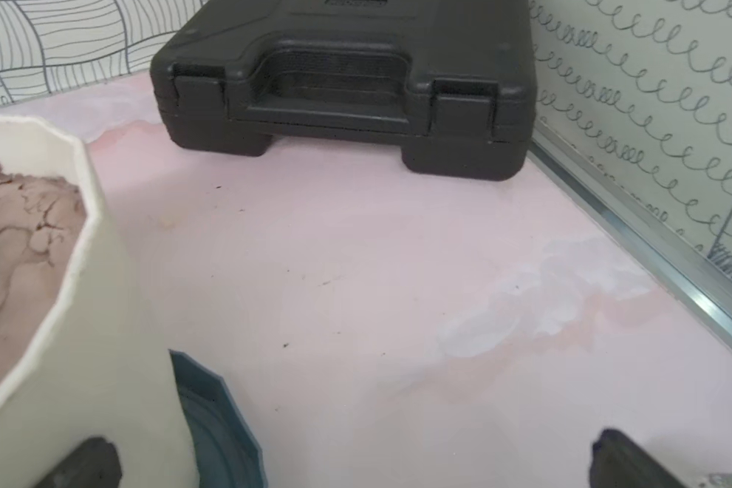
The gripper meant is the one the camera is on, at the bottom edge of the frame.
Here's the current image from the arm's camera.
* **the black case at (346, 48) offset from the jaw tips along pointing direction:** 10 inches
